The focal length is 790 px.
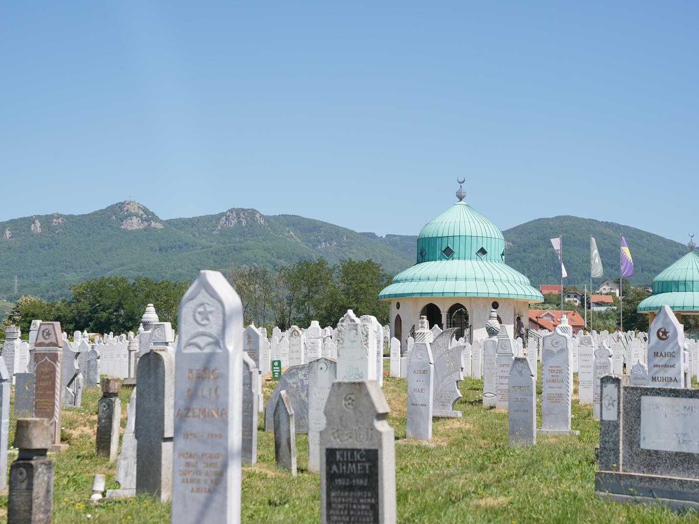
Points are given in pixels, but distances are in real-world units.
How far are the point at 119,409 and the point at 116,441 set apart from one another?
1.66 feet

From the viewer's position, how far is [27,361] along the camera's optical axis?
25837mm

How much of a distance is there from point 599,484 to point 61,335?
9502 millimetres

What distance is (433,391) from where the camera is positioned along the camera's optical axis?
1801 cm

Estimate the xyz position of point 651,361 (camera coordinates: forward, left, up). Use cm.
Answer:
(1103, -424, -139)

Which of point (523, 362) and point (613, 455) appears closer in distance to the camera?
point (613, 455)

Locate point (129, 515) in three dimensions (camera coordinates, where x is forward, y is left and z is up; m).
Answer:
(8.10, 2.24, -2.59)

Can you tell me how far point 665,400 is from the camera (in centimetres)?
869

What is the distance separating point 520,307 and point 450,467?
106ft

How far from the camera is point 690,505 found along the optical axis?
823 centimetres

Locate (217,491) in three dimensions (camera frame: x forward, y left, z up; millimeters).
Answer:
(6876, 1146, -1991)

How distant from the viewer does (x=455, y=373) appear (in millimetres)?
18451

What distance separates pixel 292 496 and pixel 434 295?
3078cm

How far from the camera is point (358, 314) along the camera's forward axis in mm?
57152

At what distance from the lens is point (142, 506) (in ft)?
28.0

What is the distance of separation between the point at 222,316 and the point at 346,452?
1.61 metres

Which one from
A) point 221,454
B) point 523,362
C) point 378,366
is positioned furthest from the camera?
point 378,366

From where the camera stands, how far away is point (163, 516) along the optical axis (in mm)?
8145

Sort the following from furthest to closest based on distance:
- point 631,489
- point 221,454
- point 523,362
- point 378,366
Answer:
point 378,366, point 523,362, point 631,489, point 221,454

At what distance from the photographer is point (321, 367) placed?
12.3m

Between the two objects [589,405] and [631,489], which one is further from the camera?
[589,405]

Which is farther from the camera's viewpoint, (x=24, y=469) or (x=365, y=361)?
(x=365, y=361)

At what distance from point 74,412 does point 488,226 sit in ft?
103
